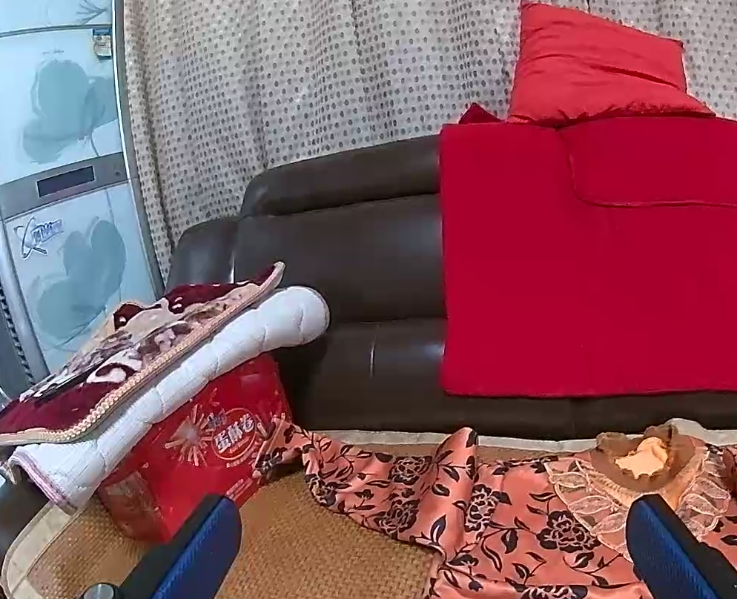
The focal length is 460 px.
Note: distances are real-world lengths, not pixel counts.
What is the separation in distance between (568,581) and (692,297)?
512 mm

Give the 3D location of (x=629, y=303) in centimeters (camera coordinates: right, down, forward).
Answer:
(42.5, -0.4, 66.2)

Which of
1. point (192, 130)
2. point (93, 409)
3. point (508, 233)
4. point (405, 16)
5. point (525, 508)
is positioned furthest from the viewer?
point (192, 130)

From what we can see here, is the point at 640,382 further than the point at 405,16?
No

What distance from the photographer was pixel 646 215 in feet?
2.234

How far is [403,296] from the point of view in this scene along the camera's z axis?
83.6 cm

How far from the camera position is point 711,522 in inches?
14.07

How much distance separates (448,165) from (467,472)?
0.576 meters

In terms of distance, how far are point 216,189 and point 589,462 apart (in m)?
1.173

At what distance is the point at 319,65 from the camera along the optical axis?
3.497 ft

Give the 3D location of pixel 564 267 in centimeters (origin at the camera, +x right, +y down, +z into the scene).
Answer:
(32.8, -6.1, 72.0)

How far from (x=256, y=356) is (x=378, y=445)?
251 millimetres

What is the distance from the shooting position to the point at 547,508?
48.4cm

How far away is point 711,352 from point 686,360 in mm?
50

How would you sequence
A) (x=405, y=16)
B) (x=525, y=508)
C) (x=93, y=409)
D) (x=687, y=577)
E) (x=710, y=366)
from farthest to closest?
(x=405, y=16) → (x=710, y=366) → (x=525, y=508) → (x=93, y=409) → (x=687, y=577)

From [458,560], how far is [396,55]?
1.063 m

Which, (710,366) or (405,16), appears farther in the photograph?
(405,16)

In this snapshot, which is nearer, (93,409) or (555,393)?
(93,409)

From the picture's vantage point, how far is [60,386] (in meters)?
0.477

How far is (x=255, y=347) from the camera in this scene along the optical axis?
0.638m

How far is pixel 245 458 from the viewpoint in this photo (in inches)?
25.23

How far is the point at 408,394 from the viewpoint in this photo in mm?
759

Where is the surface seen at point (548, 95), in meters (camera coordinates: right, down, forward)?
(0.350, -0.435, 0.823)
